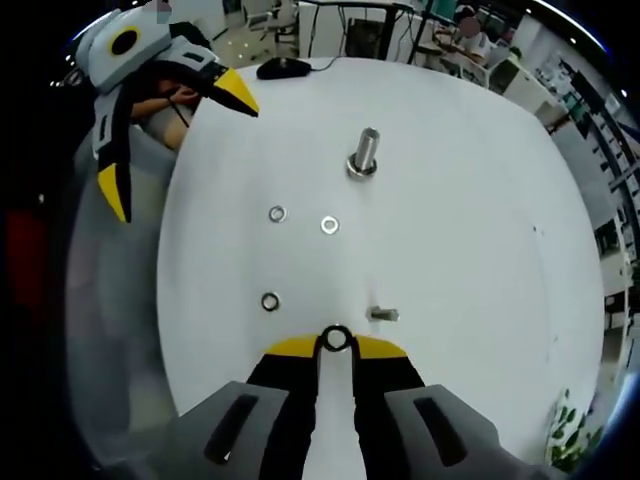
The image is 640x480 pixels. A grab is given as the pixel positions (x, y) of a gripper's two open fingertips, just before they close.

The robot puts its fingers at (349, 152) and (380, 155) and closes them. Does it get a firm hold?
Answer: Yes

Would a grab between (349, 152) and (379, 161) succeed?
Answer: Yes

